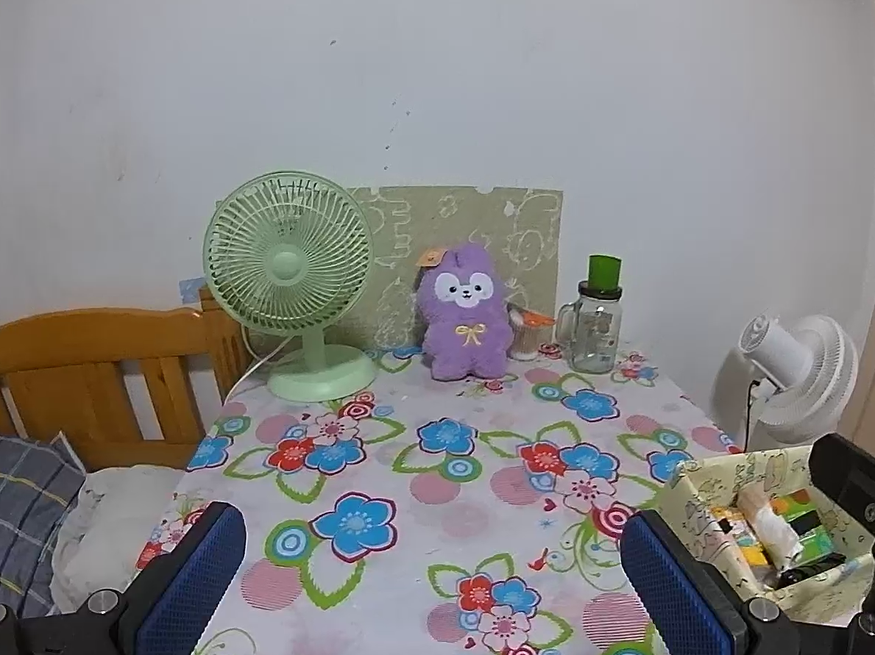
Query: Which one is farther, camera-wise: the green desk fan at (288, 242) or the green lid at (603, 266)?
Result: The green lid
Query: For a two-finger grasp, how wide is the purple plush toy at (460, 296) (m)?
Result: 0.126 meters
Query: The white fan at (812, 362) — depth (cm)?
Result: 67.4 centimeters
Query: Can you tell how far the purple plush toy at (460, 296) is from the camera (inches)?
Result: 26.8 inches
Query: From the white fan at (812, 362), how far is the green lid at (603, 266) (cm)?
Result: 52.7 centimeters
